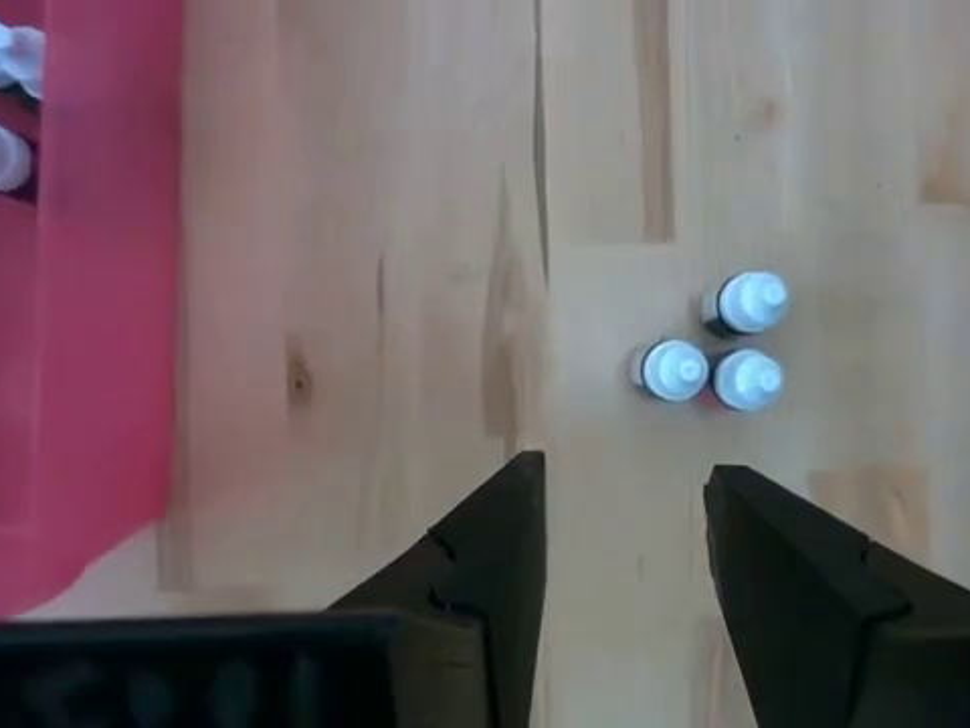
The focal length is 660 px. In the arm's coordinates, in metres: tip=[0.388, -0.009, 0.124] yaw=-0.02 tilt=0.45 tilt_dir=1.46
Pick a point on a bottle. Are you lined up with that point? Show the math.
Bottle: at (742, 306)
Spot straight below the gripper: (592, 460)
Gap right in the picture ≈ 0.040 m
Gap up in the picture ≈ 0.045 m
Picture right, in the arm's axes = (cos(yaw), sin(yaw)) = (cos(-0.02), sin(-0.02)) = (1.000, -0.020)
Picture up, in the arm's axes = (-sin(yaw), cos(yaw)) = (0.020, 1.000)
Move = gap right * picture right + gap up * picture up = 0.040 * (1.000, -0.020) + 0.045 * (0.020, 1.000) = (0.041, 0.044) m
Target = tip + move = (0.388, -0.009) + (0.041, 0.044) = (0.429, 0.035) m
Distance to move = sqrt(0.041^2 + 0.044^2) = 0.060 m
Lined up (within 0.02 m)? 0.060 >= 0.02, so no
